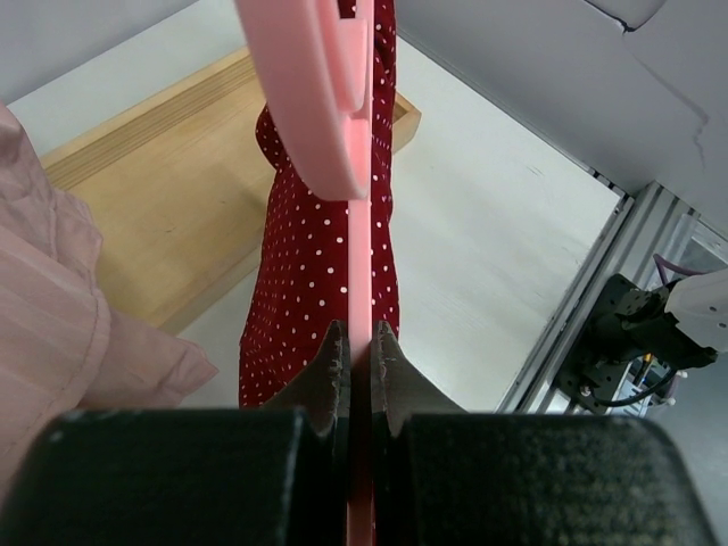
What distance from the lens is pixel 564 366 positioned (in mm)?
555

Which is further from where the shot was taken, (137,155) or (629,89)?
(629,89)

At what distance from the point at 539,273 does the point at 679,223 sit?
0.921ft

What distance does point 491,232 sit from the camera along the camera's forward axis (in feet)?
2.042

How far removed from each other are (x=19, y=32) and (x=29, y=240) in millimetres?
491

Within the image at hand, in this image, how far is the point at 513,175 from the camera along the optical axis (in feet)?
2.202

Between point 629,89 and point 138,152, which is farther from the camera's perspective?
point 629,89

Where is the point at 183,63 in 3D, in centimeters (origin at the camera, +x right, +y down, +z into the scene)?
(-26.3, -30.2, 64.2)

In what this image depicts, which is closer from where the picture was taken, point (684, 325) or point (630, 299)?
point (684, 325)

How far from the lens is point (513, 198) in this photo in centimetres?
65.4

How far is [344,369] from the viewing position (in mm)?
99

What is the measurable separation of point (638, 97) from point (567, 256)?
0.262 metres

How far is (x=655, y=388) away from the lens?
1.800ft

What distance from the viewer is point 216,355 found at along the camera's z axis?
48.8 centimetres

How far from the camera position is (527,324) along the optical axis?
576 millimetres

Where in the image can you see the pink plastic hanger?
[341, 114]

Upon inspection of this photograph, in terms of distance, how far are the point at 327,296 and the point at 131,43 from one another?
2.013 ft

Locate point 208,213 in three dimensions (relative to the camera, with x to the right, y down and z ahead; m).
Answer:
(-0.193, -0.071, 0.547)
